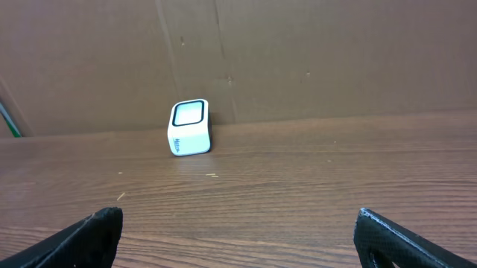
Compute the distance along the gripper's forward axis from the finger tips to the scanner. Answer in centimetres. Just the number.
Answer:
40.8
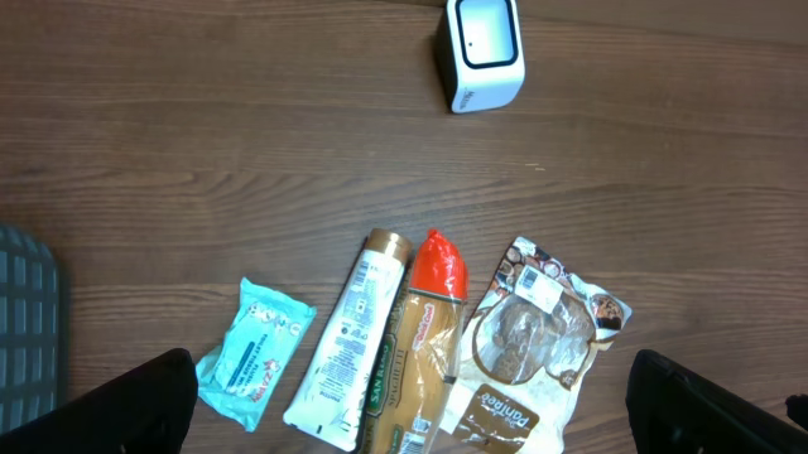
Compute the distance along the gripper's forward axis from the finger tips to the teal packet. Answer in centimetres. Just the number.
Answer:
22.7
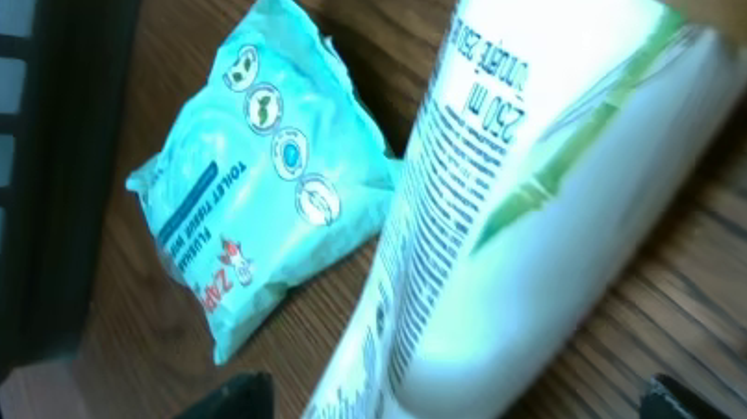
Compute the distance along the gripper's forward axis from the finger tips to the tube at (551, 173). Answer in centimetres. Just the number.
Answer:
1.1
